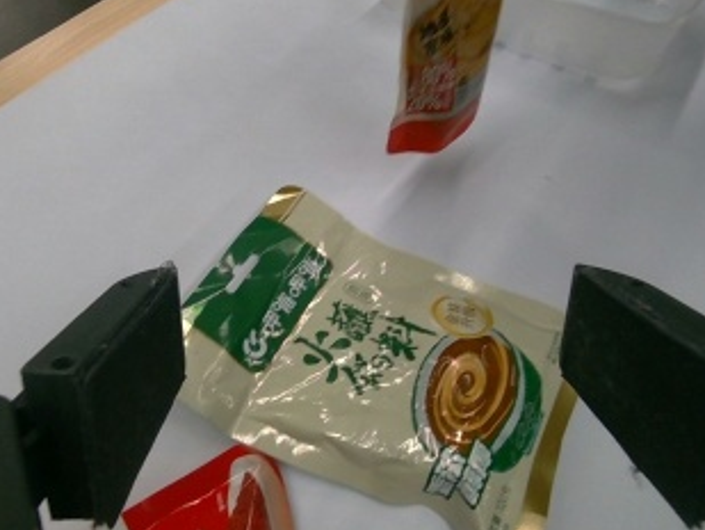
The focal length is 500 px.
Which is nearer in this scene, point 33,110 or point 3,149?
point 3,149

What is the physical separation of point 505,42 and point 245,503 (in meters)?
0.357

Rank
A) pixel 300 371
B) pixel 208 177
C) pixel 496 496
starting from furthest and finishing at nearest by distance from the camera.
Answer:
pixel 208 177 → pixel 300 371 → pixel 496 496

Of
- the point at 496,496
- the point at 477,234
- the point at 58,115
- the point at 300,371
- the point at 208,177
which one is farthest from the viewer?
the point at 58,115

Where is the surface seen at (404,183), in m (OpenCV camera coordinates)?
(0.031, -0.049, 0.303)

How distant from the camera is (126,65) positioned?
1.207 ft

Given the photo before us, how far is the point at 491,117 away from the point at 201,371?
0.820 ft

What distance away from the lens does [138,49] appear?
0.380 meters

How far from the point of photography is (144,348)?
7.9 centimetres

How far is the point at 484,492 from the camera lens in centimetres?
19.1

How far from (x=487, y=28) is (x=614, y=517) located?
0.698 ft

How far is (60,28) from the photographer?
431 mm

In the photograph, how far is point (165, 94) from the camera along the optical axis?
13.74 inches

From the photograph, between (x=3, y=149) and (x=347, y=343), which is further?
(x=3, y=149)

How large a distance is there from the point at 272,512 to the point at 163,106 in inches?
10.95

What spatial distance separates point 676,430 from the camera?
7.4 cm

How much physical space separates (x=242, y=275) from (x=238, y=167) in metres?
0.100

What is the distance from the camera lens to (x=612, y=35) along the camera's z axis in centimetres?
33.2

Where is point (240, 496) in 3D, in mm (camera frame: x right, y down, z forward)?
(-43, 88, 186)

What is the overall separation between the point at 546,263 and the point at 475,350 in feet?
0.254

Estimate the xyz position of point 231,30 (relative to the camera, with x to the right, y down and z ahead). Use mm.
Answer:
(-99, -190, 395)

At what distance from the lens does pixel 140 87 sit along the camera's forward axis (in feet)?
1.158

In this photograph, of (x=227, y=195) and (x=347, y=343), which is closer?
(x=347, y=343)
